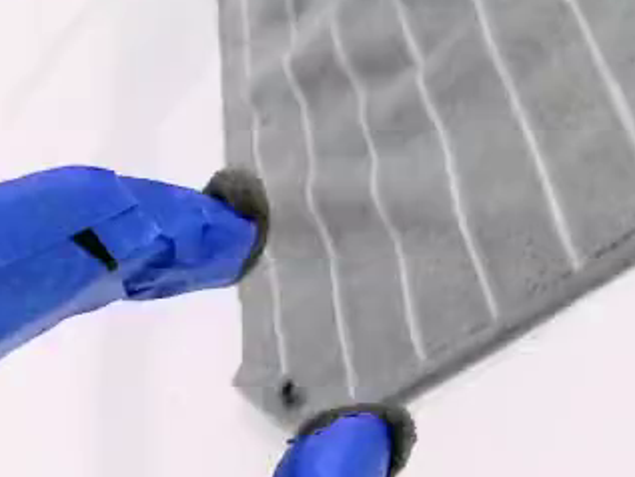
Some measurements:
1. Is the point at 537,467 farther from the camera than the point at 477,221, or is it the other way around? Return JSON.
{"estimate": "point at 477,221"}
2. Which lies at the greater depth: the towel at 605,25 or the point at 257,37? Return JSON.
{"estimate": "point at 257,37"}
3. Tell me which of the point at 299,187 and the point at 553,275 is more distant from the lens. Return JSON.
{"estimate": "point at 299,187"}
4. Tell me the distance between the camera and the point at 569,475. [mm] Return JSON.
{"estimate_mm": 184}
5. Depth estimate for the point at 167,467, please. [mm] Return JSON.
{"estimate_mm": 287}
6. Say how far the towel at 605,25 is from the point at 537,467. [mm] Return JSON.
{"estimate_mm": 113}
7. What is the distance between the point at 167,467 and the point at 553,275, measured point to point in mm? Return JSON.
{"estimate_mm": 144}
